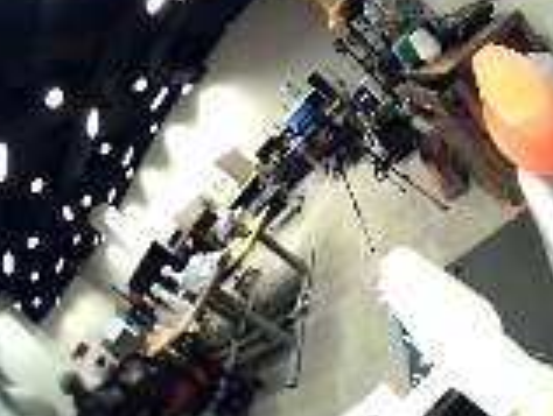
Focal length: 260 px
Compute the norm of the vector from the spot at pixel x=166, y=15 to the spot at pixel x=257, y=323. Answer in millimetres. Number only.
4872
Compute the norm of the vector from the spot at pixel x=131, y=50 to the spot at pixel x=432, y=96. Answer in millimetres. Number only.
4855
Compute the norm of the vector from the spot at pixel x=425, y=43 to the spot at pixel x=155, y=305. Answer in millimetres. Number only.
2074
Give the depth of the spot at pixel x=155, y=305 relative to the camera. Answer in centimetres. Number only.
161.8
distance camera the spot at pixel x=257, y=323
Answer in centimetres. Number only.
175.9
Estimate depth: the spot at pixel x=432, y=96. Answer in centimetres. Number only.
90.0
